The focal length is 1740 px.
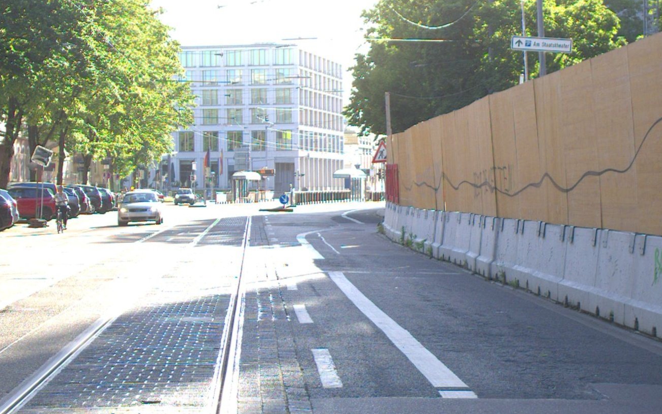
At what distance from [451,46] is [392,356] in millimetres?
55198

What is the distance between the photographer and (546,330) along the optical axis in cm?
1865

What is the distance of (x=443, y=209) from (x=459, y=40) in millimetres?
30606

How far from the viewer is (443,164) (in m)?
39.9

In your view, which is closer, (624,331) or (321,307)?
(624,331)

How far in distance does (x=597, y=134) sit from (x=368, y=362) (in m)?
7.65

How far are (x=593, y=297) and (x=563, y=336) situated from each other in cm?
362

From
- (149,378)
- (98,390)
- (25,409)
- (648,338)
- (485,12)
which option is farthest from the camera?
(485,12)

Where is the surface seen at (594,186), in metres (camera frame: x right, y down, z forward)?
(3.31, -0.26, 22.02)

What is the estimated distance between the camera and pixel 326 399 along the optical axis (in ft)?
40.7

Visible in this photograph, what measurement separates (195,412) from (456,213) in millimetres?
27103

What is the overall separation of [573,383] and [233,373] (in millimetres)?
2726

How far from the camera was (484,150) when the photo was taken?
32857 millimetres

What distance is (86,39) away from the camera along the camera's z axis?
53.8 meters

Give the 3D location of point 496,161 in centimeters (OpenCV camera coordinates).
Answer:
(289, -79, 3058)

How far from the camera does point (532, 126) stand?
87.2 feet

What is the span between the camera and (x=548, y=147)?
25.2 metres

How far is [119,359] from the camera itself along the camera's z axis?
15.1 metres

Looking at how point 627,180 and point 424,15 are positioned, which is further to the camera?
point 424,15

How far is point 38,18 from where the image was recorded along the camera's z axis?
5215cm

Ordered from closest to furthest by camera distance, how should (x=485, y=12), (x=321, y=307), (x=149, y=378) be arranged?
(x=149, y=378) → (x=321, y=307) → (x=485, y=12)

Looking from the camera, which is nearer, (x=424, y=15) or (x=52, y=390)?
(x=52, y=390)

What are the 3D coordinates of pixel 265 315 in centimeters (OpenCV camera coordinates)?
(-75, 125, 2010)
